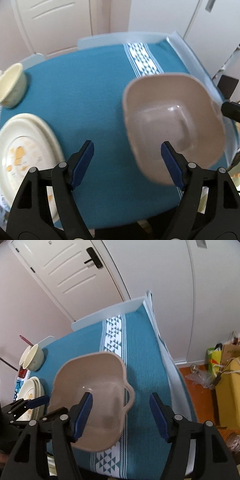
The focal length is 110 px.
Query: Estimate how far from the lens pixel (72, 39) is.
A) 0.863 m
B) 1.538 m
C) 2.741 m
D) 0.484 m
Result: A)
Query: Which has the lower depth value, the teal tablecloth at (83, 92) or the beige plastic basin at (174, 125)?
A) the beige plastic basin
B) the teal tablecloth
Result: A)
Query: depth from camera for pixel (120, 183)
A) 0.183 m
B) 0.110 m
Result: A)
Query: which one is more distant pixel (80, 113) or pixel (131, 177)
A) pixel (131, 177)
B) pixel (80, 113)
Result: B)
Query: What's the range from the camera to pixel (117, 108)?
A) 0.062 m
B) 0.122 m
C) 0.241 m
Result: C)
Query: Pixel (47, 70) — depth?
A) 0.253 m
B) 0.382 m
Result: A)
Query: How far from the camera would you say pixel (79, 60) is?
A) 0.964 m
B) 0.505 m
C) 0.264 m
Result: C)
